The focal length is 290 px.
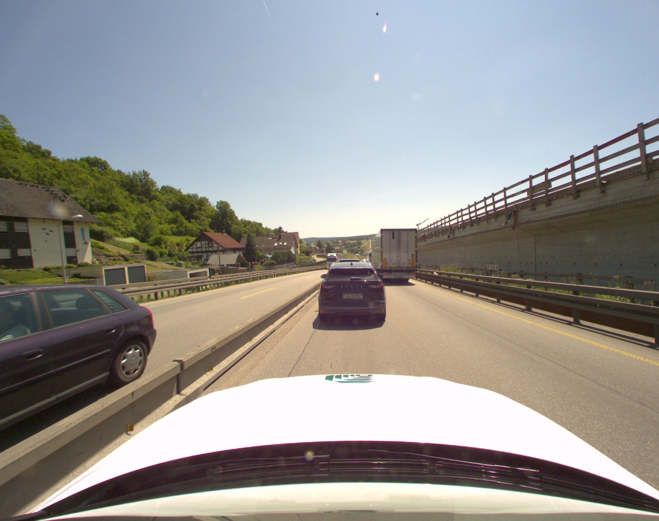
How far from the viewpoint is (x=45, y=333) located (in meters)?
3.07

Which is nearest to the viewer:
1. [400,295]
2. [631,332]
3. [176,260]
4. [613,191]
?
[631,332]

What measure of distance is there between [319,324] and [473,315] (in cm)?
450

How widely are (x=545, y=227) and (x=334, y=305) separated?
12612mm

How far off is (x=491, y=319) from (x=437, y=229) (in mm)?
23644

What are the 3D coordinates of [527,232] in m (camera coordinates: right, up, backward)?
(10.87, 1.50, -15.38)

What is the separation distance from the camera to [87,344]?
11.2 feet

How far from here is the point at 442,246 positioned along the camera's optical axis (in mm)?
31257

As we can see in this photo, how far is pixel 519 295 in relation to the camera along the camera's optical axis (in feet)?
30.0

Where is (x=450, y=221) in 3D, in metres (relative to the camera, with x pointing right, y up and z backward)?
(10.92, 3.46, -25.68)

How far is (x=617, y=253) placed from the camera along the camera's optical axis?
10440mm

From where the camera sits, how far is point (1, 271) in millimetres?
29853

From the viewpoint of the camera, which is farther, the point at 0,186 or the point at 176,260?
the point at 176,260

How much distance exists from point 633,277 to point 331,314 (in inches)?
443

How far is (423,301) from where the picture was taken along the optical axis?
37.6 feet

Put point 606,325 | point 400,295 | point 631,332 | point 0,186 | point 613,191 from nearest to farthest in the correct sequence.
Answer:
point 631,332
point 606,325
point 613,191
point 400,295
point 0,186

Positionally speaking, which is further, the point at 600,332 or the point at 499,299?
the point at 499,299

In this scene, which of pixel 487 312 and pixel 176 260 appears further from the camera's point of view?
pixel 176 260

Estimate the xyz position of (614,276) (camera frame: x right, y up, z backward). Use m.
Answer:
(9.33, -0.53, -9.03)

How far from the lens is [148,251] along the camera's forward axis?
2235 inches

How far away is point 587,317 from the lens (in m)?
7.71

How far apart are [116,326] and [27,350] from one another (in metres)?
1.00

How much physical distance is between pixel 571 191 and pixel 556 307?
553cm
